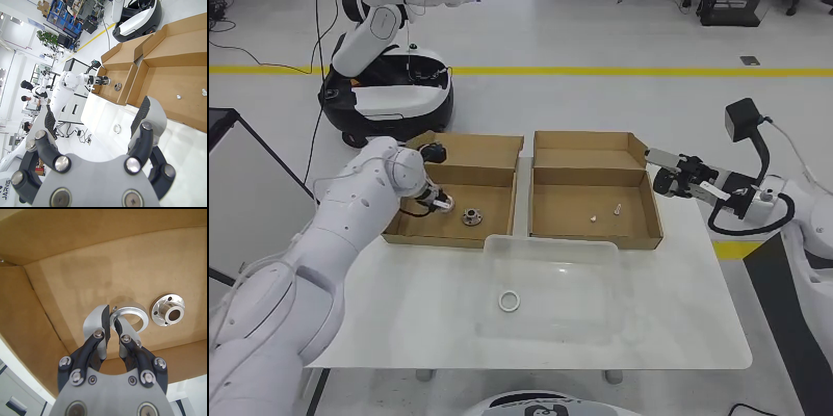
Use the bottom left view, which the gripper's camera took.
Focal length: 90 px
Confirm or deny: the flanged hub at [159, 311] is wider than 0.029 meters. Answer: yes
